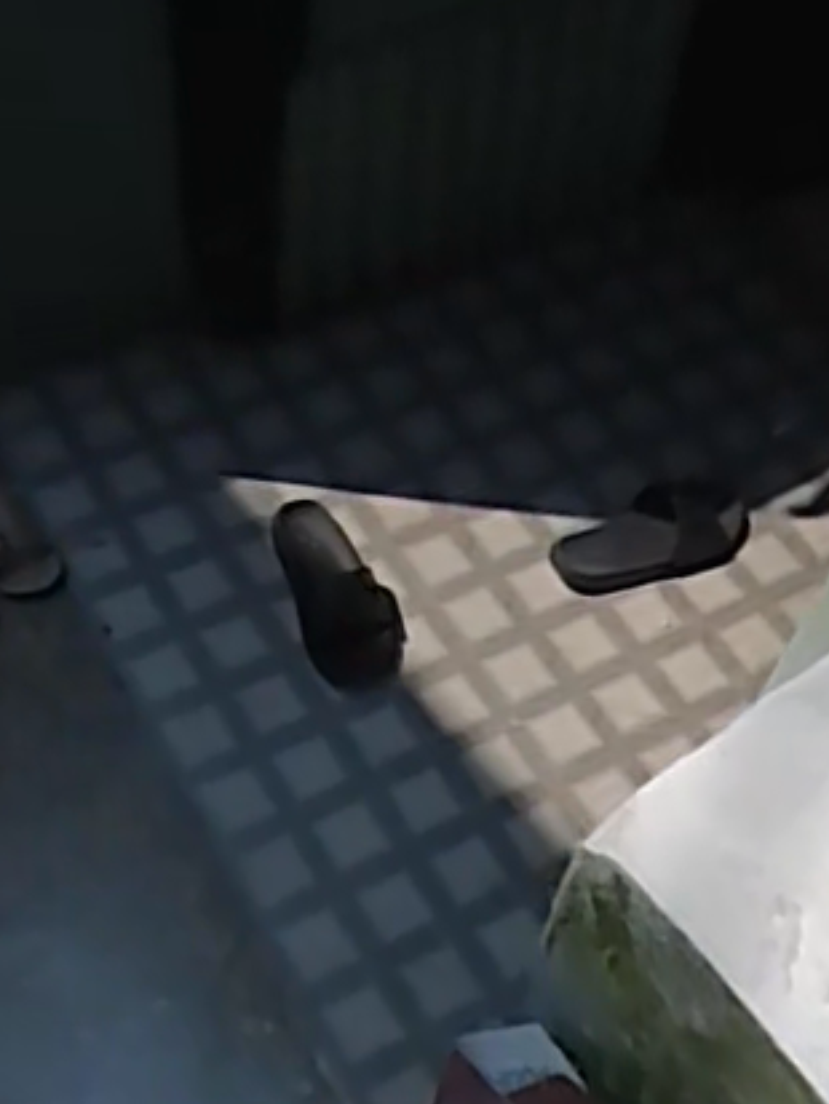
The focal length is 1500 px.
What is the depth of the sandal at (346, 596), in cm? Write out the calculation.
Edge pixels: (310, 499), (370, 691)
True span ≈ 25.8 cm
Apparent span = √((370 − 310)² + (691 − 499)²) = 201 px
Depth = focal length × true span / apparent span = 1500 × 25.8 / 201 = 192.5 cm
